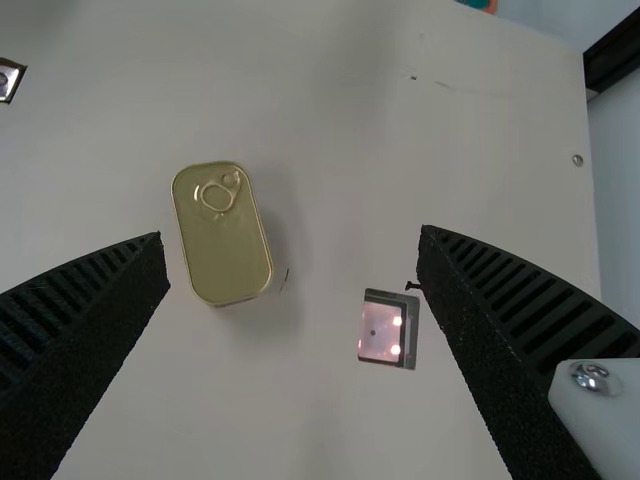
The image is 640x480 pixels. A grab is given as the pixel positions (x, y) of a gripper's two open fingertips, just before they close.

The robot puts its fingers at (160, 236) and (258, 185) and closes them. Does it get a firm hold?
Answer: Yes

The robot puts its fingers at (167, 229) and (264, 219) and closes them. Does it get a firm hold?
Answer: Yes

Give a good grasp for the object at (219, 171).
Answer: [[167, 251], [270, 230]]

